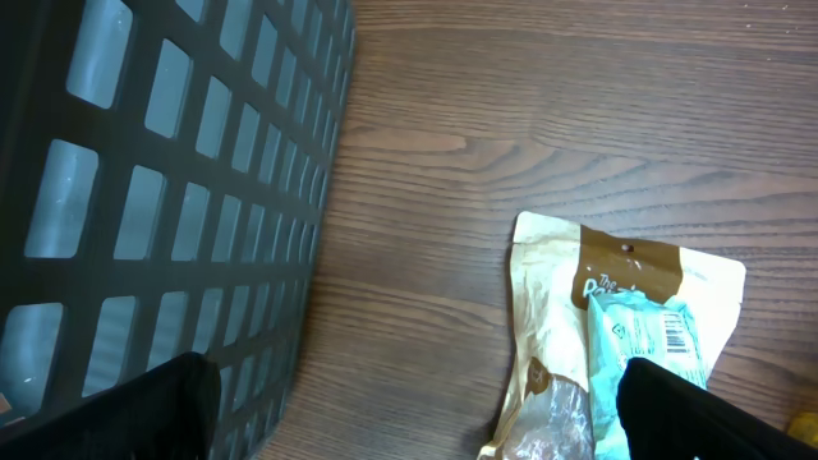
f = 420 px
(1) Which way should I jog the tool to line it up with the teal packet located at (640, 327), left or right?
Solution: I'm going with right.
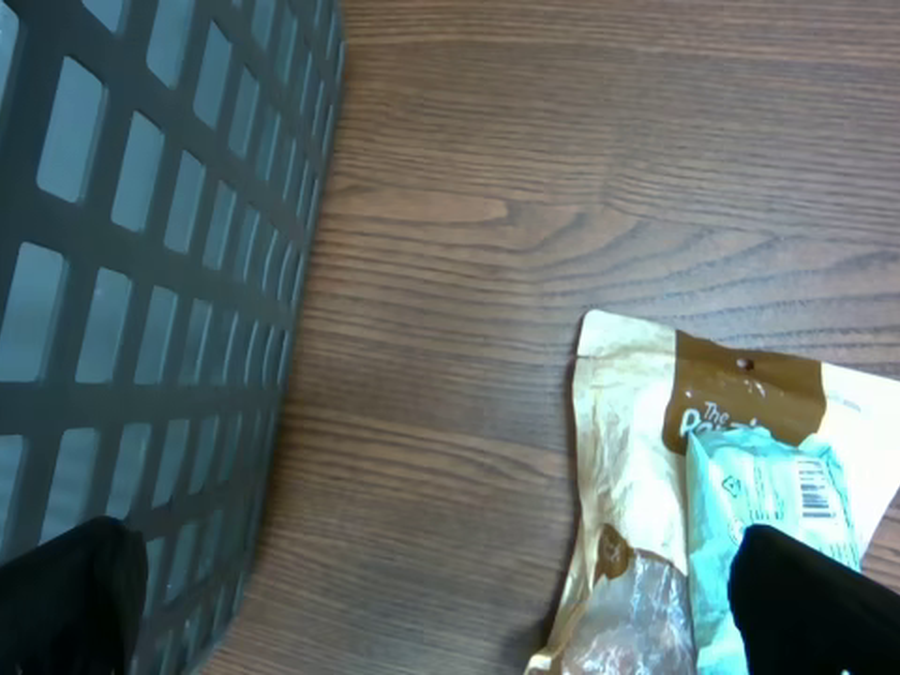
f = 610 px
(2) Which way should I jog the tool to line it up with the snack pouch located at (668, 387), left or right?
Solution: I'm going with right.
